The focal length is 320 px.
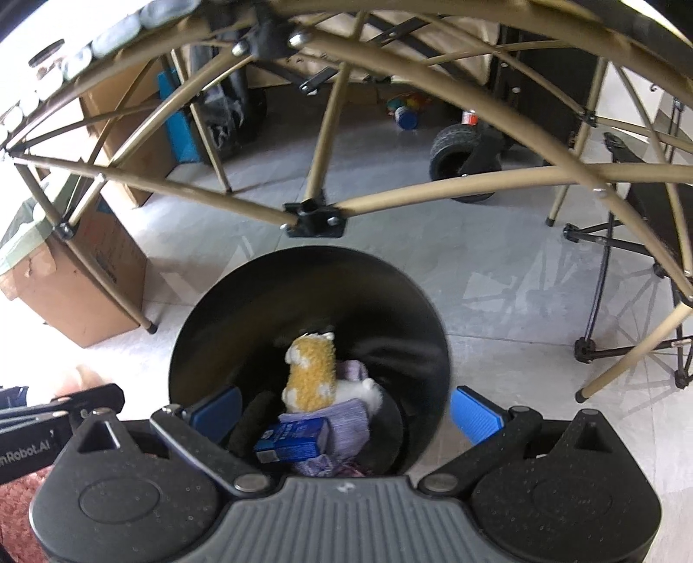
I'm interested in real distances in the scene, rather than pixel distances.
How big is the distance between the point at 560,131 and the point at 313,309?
2.605 ft

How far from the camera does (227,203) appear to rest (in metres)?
0.239

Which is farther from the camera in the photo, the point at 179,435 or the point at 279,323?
the point at 279,323

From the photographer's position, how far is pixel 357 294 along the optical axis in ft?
1.067

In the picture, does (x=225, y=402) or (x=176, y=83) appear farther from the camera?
(x=176, y=83)

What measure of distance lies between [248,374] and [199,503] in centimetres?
32.2

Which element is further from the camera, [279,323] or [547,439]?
[279,323]

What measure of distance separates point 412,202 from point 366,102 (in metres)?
1.080

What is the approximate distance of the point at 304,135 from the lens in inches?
36.54

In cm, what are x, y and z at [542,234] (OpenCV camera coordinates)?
(44.7, -17.9, 63.1)

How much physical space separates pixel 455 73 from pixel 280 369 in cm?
62.5

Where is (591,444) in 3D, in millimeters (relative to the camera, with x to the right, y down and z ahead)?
(70, 38, 67)

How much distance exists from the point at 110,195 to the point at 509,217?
117.8cm

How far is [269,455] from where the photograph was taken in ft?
1.005

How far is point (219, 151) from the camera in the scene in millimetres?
695

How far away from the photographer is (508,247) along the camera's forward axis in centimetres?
61.8

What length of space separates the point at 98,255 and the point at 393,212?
634 millimetres

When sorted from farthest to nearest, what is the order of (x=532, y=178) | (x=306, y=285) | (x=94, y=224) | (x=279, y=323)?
1. (x=94, y=224)
2. (x=279, y=323)
3. (x=306, y=285)
4. (x=532, y=178)

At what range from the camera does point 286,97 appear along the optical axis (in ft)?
3.520

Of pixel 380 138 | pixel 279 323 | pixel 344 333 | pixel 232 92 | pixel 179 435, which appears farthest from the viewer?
pixel 380 138

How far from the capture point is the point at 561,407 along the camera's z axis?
1.432ft

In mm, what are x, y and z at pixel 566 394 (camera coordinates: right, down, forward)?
(373, 141, 446)

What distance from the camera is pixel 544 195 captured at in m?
0.703
